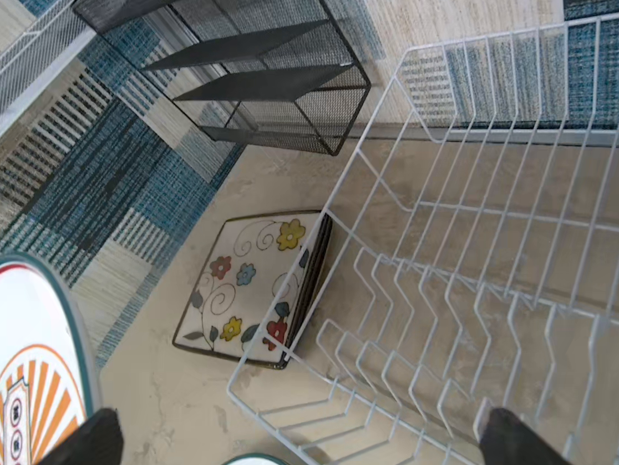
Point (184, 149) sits 82 cm from the camera.
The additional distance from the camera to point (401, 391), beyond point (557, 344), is 5 cm.
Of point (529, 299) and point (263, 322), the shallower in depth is point (529, 299).
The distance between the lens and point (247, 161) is 80 cm.
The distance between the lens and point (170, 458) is 51 cm.
